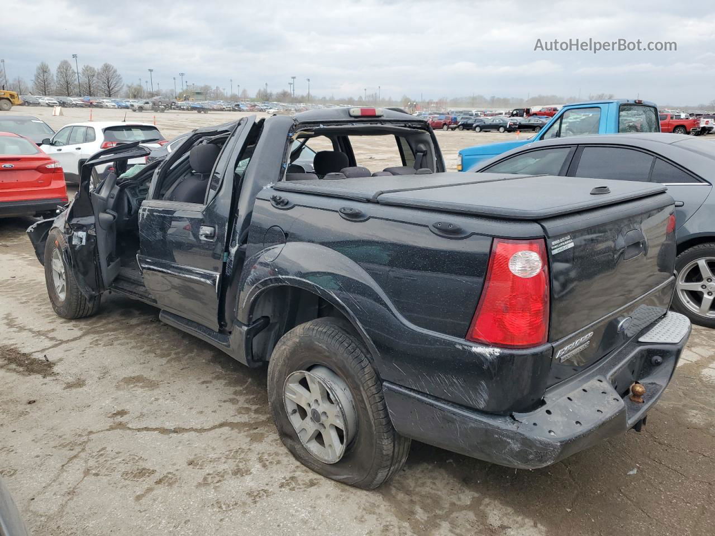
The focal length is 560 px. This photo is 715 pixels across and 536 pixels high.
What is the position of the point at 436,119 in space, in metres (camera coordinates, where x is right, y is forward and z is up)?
(7.52, 53.41, 14.11)

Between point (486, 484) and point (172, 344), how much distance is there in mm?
2819

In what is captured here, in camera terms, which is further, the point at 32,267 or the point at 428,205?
the point at 32,267

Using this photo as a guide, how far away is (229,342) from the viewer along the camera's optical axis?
3389 mm

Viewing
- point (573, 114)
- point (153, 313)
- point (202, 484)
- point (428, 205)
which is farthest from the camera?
point (573, 114)

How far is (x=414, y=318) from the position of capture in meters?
2.28

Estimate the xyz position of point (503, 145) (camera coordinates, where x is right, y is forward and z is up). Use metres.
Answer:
(2.34, 9.03, 1.97)

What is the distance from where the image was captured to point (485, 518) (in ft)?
8.37

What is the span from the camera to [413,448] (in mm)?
3105

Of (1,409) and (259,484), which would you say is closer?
(259,484)

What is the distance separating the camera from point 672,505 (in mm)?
2623

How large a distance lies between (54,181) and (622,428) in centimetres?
885

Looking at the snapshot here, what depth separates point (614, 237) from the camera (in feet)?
7.92

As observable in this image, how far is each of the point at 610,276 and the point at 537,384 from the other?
2.16ft

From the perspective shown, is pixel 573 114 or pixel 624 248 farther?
pixel 573 114

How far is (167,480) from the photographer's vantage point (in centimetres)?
281

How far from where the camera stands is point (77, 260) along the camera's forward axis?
4.57 meters

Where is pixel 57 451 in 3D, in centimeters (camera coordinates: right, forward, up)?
(-164, 307, -101)

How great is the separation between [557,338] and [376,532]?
3.77 ft

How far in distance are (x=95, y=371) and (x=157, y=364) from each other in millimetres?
422

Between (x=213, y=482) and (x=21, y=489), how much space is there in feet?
3.07

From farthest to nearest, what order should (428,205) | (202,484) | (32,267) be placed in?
1. (32,267)
2. (202,484)
3. (428,205)

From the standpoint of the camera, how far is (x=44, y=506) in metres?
2.63
